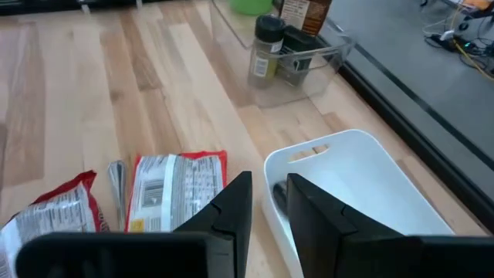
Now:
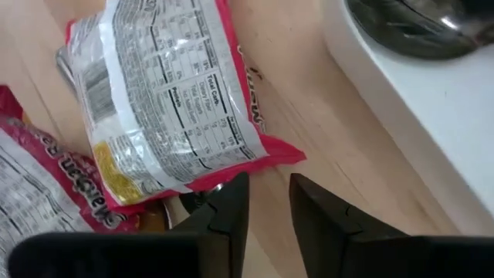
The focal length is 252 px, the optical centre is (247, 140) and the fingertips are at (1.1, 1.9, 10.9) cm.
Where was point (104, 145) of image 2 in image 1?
[141, 220]
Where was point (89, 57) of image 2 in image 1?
[155, 175]
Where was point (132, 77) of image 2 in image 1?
[176, 192]
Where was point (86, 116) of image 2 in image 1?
[135, 202]
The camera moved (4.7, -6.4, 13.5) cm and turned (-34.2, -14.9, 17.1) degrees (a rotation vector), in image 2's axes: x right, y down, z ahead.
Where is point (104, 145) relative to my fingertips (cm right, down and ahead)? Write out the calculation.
Match in image 1: (141, 220)
Lens distortion: small
Corrected for the turn = (141, 220) rotated by (34.2, 14.9, -17.1) degrees = (218, 82)
Disparity in x = 218 - 104 = 114 px
Pixels from centre = 218 - 247 = -29 px
Depth = (focal length * move right - pixels from centre * move ahead) / disparity = (252 * 4.7 - (-29) * 13.5) / 114 = (1184.4 - (-391.5)) / 114 = 1575.9 / 114 = 13.8 cm
Right of the camera = (x - centre x) * depth / focal length = (104 - 247) * 13.8 / 252 = -7.8 cm
Down from the camera = (y - centre y) * depth / focal length = (145 - 140) * 13.8 / 252 = 0.3 cm
Offset = (right, down, depth) - fingertips = (-7.8, 0.3, 13.8) - (1.1, 1.9, 10.9) = (-8.9, -1.6, 2.9) cm
Between the fingers? no
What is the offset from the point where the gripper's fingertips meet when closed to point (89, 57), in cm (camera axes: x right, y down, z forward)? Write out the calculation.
Match in image 1: (155, 175)
Lens distortion: small
Corrected for the turn = (155, 175) rotated by (34.2, 14.9, -17.1) degrees = (212, 37)
Disparity in x = 212 - 89 = 123 px
Pixels from centre = 212 - 247 = -35 px
Depth = (focal length * move right - pixels from centre * move ahead) / disparity = (252 * 4.7 - (-35) * 13.5) / 123 = (1184.4 - (-472.5)) / 123 = 1656.9 / 123 = 13.5 cm
Right of the camera = (x - centre x) * depth / focal length = (89 - 247) * 13.5 / 252 = -8.5 cm
Down from the camera = (y - centre y) * depth / focal length = (57 - 140) * 13.5 / 252 = -4.4 cm
Offset = (right, down, depth) - fingertips = (-8.5, -4.4, 13.5) - (1.1, 1.9, 10.9) = (-9.6, -6.3, 2.6) cm
Between the fingers? no
